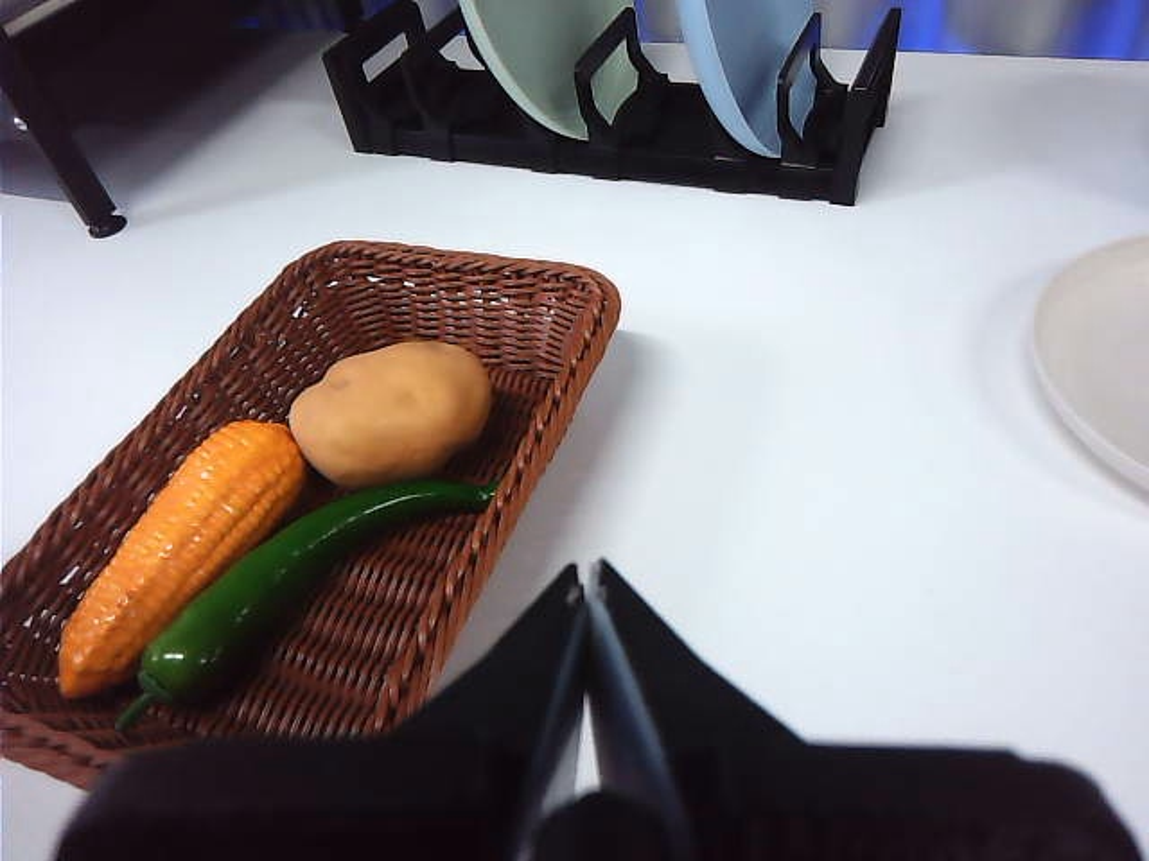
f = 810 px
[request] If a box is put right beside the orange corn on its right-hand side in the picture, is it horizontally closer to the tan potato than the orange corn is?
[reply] Yes
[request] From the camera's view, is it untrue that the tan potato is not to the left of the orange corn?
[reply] No
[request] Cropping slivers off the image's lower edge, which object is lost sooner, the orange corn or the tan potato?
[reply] The orange corn
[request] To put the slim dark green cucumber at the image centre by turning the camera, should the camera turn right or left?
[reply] Left
